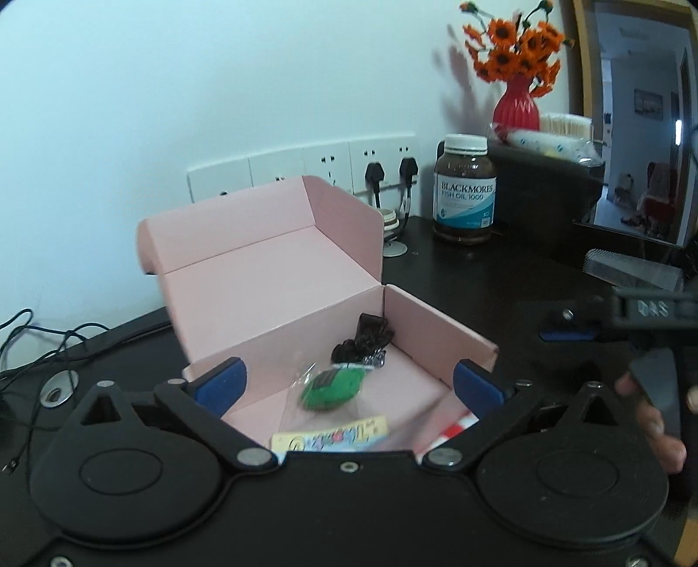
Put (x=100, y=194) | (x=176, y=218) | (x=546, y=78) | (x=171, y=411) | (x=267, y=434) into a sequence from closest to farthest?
(x=171, y=411), (x=267, y=434), (x=176, y=218), (x=100, y=194), (x=546, y=78)

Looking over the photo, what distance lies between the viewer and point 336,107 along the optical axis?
18.12 inches

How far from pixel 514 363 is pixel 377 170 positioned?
0.384 meters

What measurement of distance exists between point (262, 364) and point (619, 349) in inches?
13.51

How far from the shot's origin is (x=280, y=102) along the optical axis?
40.5cm

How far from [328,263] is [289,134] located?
251 mm

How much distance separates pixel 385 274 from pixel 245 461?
1.216 feet

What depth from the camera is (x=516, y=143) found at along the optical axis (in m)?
0.498

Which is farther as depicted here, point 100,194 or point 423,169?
point 423,169

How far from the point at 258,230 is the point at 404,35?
49.4cm

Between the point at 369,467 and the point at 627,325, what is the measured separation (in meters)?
0.138

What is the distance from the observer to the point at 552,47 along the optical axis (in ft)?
1.423

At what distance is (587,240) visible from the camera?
40.8cm

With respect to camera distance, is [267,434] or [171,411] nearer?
[171,411]

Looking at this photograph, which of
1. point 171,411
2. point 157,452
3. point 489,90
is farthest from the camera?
point 489,90

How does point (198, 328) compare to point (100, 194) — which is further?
point (100, 194)

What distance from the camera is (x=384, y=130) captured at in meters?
0.531

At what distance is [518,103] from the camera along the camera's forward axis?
54.7 cm

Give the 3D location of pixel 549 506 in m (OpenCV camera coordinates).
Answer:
(0.035, 0.039, 0.039)

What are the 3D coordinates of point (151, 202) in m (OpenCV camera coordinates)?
(-0.248, -0.102, 0.346)

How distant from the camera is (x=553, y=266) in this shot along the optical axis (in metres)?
0.407

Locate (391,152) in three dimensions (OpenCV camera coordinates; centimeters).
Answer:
(7.5, -23.4, 54.8)

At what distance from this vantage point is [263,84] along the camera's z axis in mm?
380
